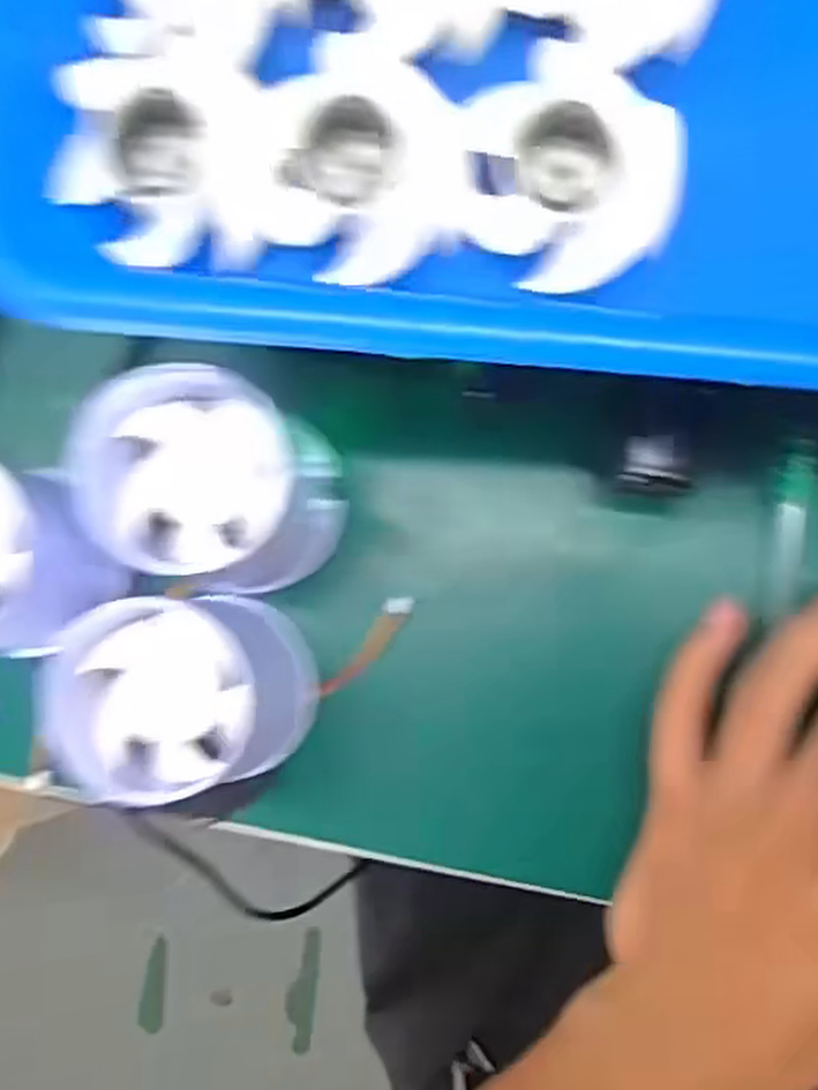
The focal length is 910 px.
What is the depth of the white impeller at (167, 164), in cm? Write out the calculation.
Edges: (51, 171), (253, 171)
Actual size: about 4.3 cm
Apparent size = 253 - 51 = 202 px
Distance = focal length * actual size / apparent size = 910 * 4.3 / 202 = 19.4 cm
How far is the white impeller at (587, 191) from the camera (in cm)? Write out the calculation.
Edges: (568, 61), (568, 296)
Actual size: about 5.0 cm
Apparent size = 296 - 61 = 235 px
Distance = focal length * actual size / apparent size = 910 * 5.0 / 235 = 19.4 cm
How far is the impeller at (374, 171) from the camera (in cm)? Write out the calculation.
Edges: (361, 58), (361, 288)
Actual size: about 4.9 cm
Apparent size = 288 - 58 = 230 px
Distance = focal length * actual size / apparent size = 910 * 4.9 / 230 = 19.4 cm
